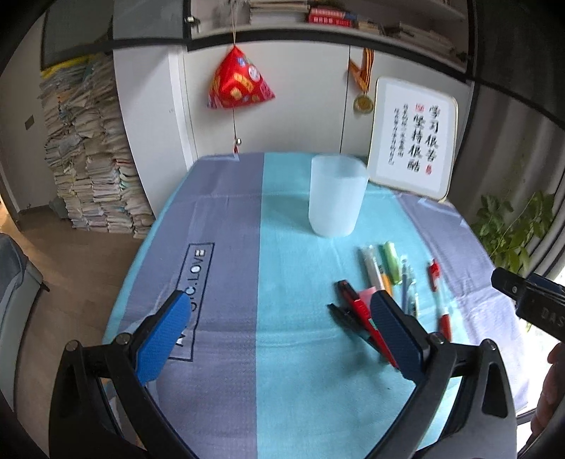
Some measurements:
> In terms of width, is the frosted translucent cup smaller than 4 centimetres?
(A) Yes (B) No
(B)
> To get the frosted translucent cup to the red pouch, which way does it have to go in the frame: down or up?
(A) down (B) up
(B)
> Looking at the picture, would you say the red pouch is left or right of the frosted translucent cup?
(A) left (B) right
(A)
> Moving the frosted translucent cup so it sits at the red pouch: farther from the camera, or closer to the camera?
(A) farther (B) closer
(A)
